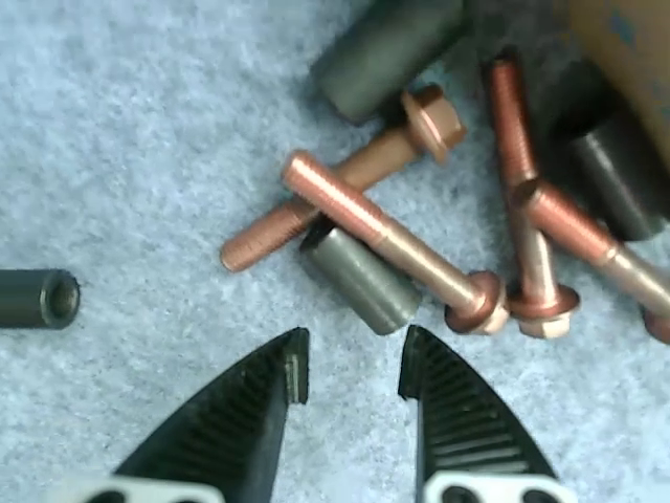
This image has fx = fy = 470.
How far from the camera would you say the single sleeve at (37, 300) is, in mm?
Approx. 129mm.

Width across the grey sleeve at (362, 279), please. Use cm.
Approx. 1.4cm.

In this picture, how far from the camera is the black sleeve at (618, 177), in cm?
Approx. 11.3cm.

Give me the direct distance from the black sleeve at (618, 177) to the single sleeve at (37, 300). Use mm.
Approx. 153mm.

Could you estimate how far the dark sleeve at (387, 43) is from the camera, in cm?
Approx. 10.2cm.

